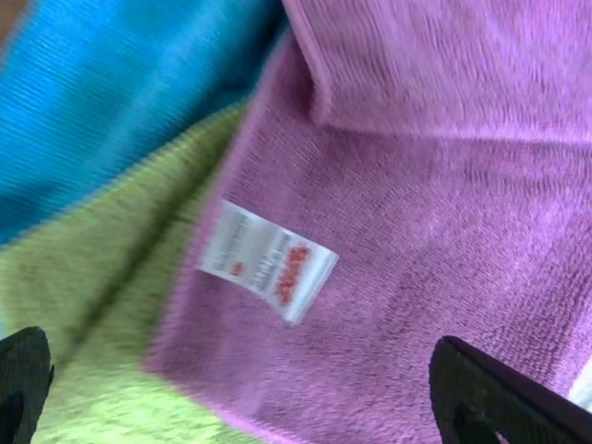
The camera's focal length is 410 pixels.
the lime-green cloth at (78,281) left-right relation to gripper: left
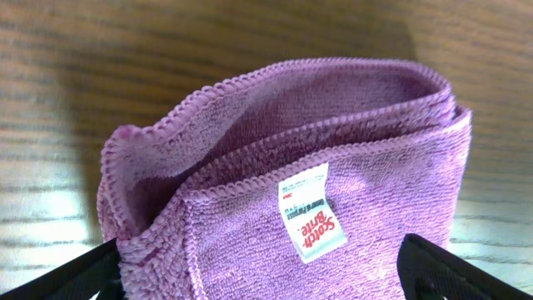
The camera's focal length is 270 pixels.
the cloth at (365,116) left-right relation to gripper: right
